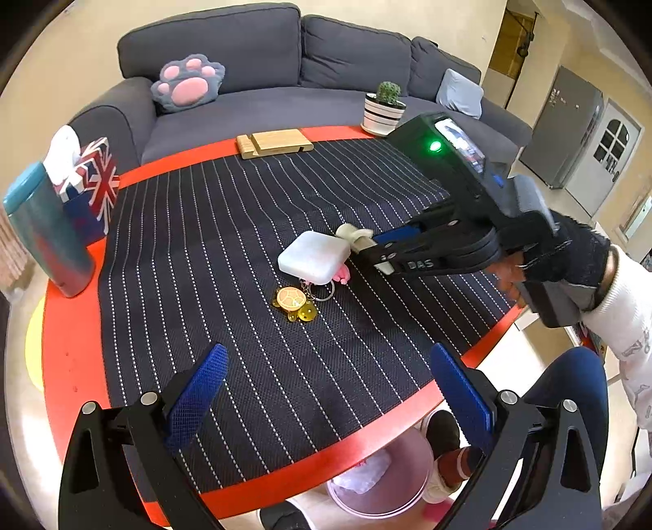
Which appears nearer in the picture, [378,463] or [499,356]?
[378,463]

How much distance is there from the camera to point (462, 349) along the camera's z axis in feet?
0.72

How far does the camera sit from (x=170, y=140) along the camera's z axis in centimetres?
48.2

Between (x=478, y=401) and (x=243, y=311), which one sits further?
(x=243, y=311)

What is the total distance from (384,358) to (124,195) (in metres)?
0.43

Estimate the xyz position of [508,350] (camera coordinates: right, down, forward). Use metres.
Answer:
(0.689, 0.285, 0.747)

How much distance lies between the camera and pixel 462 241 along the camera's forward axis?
139mm

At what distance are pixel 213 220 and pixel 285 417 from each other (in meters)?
0.23

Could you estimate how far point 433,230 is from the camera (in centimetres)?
17.4

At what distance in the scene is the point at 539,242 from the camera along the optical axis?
0.11m

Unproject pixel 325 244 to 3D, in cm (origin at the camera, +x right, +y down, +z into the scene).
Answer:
(-0.3, -3.1, 24.6)

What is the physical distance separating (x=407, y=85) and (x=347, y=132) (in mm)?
1055

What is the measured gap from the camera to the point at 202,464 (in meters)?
0.13

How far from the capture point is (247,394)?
17.2 centimetres

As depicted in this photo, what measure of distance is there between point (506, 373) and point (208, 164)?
1057 millimetres

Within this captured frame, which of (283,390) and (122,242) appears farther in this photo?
(122,242)

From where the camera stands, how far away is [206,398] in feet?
0.28
